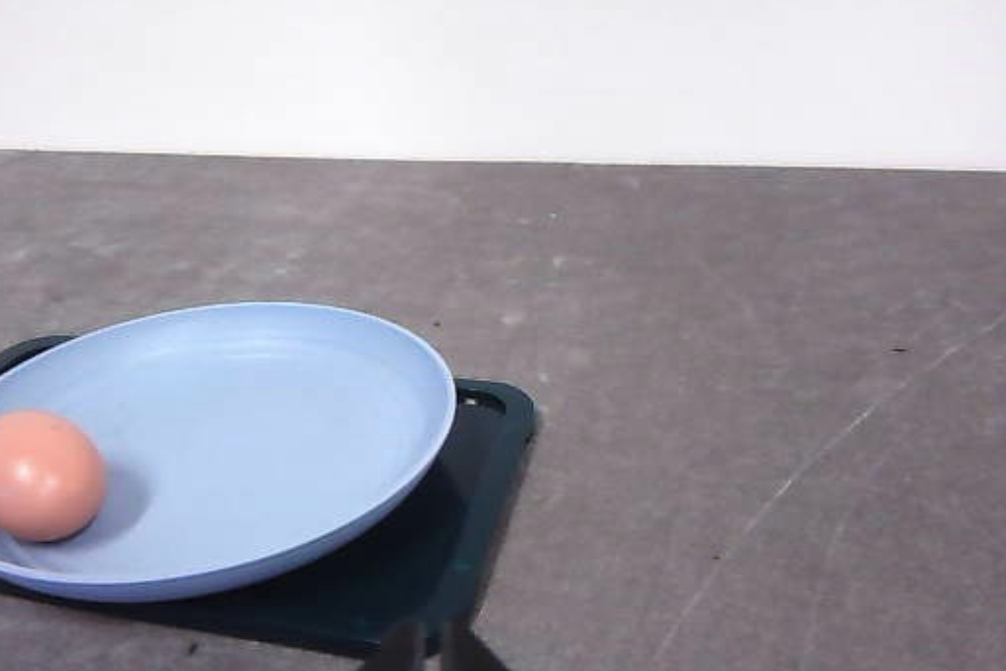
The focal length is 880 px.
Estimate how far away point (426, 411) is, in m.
0.36
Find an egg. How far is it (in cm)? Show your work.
Position in the image: (34, 473)
Edge pixels: (35, 411), (35, 540)
Apparent size = 540 - 411 = 129 px
Real size: about 4.7 cm
Distance = focal length * real size / apparent size = 880 * 4.7 / 129 = 32.1 cm
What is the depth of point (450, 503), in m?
0.34
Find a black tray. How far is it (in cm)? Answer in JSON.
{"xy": [418, 566], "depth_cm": 30.7}
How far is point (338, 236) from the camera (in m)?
0.59
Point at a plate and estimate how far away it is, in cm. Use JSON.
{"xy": [261, 432], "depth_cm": 37.4}
